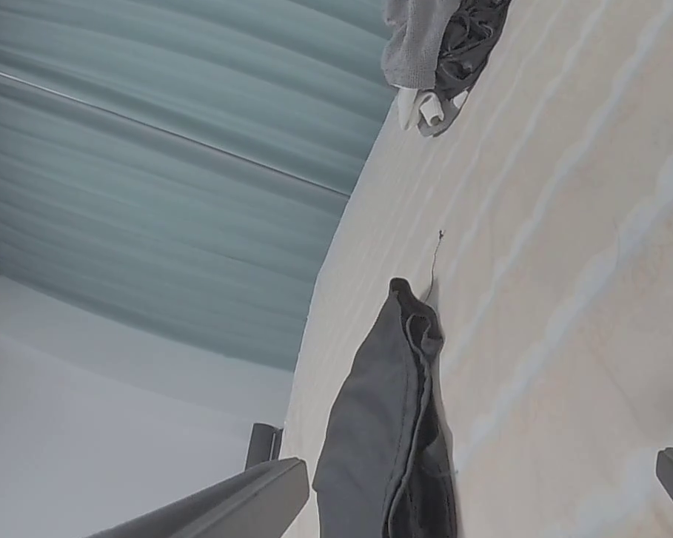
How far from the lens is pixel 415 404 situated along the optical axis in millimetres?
273

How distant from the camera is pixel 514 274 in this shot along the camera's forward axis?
0.689ft

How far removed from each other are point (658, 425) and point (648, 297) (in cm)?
4.8

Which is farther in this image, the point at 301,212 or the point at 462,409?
the point at 301,212

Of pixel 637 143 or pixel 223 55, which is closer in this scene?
pixel 637 143

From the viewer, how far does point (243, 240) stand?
91.11 inches

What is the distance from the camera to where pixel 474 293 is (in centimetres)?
25.9

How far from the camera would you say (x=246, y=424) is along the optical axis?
8.950 feet

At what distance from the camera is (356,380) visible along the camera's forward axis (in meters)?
0.411

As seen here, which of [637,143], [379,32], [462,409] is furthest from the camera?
[379,32]

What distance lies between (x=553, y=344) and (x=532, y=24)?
0.321 m

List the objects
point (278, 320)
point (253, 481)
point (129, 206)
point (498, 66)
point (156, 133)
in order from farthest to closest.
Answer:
point (278, 320)
point (129, 206)
point (156, 133)
point (498, 66)
point (253, 481)

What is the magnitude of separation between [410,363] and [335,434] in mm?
197

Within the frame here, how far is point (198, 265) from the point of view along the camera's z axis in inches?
97.40

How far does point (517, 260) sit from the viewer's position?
21.3 centimetres

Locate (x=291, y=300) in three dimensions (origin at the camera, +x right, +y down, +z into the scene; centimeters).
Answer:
(-29.5, 19.9, 257.1)

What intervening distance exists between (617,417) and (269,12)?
186.4cm

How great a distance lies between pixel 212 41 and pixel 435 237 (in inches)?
68.06

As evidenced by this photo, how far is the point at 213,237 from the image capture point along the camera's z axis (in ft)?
7.626

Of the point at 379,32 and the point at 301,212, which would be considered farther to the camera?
the point at 301,212

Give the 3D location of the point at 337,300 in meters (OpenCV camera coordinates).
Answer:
(0.002, 0.078, 0.961)

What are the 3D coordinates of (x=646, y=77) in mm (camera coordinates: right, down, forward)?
(144, -98, 133)

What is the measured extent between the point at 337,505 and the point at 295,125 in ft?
5.698
